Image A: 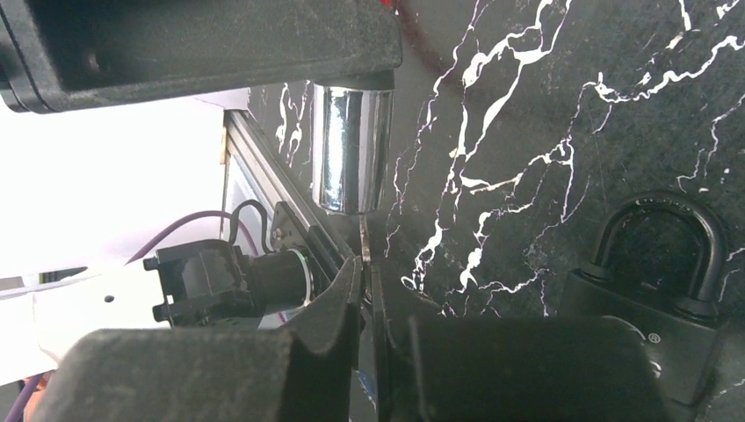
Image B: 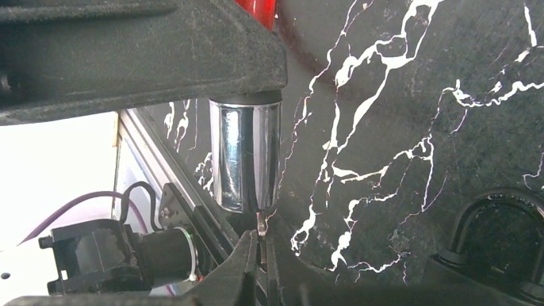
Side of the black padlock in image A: right.
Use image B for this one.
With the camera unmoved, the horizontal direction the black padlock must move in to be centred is left.
